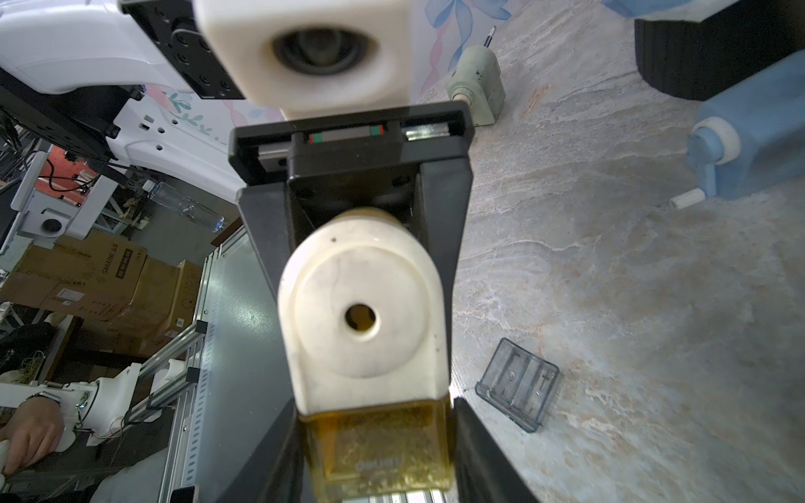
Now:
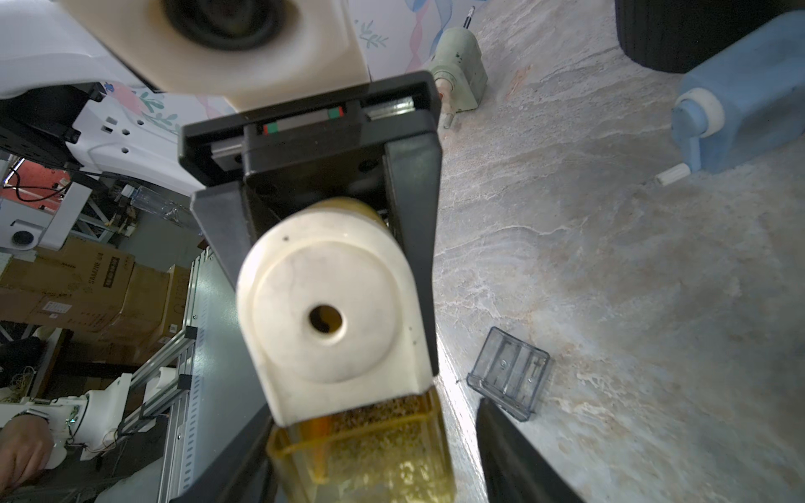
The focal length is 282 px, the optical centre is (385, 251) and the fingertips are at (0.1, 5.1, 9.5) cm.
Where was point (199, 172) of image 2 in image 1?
[245, 171]
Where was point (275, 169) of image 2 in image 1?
[318, 175]
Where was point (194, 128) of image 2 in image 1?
[245, 130]
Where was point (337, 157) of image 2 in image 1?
[375, 171]
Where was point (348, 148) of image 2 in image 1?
[387, 163]
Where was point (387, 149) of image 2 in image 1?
[422, 168]
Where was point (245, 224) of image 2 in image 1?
[285, 222]
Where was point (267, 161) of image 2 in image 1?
[311, 168]
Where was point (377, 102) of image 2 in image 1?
[415, 123]
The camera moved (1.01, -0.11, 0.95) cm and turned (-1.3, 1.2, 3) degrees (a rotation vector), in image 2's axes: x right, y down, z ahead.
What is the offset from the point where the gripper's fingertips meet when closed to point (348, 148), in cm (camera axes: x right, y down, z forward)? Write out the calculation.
In image 1: (387, 163)
Lens distortion: small
Without the rotation = (387, 163) rotated by (1.3, -1.2, -3) degrees = (376, 156)
Shift in x = 376 - 348 = 28 px
Pixels from centre = 376 - 385 = -9 px
Depth = (focal length × move right - pixels from centre × move ahead) / shift = (282 × 1.01 - (-9) × 0.95) / 28 = (284.82 - (-8.55)) / 28 = 293.37 / 28 = 10.5 cm
Right of the camera ≈ -1.4 cm
Down from the camera ≈ -3.6 cm
Offset = (right, down, depth) - fingertips = (-1.4, -3.6, 10.5) - (0.1, 5.1, 9.5) = (-1.5, -8.7, 1.0) cm
Is that point where the fingertips would close? no
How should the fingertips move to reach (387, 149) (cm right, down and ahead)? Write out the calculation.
In image 1: (422, 168)
Lens distortion: small
Without the rotation = (422, 168) rotated by (1.3, -1.2, -3) degrees = (412, 160)
Shift in x = 412 - 387 = 25 px
Pixels from centre = 412 - 385 = 27 px
Depth = (focal length × move right - pixels from centre × move ahead) / shift = (282 × 1.01 - 27 × 0.95) / 25 = (284.82 - 25.65) / 25 = 259.17 / 25 = 10.4 cm
Right of the camera ≈ 0.1 cm
Down from the camera ≈ -3.5 cm
Offset = (right, down, depth) - fingertips = (0.1, -3.5, 10.4) - (0.1, 5.1, 9.5) = (0.0, -8.6, 0.9) cm
Is that point where the fingertips would close? no
